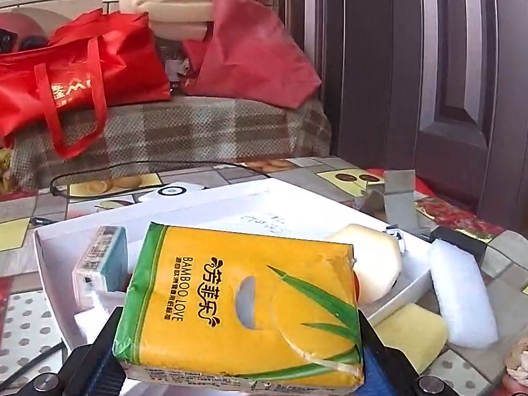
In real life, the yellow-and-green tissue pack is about 67 mm long.
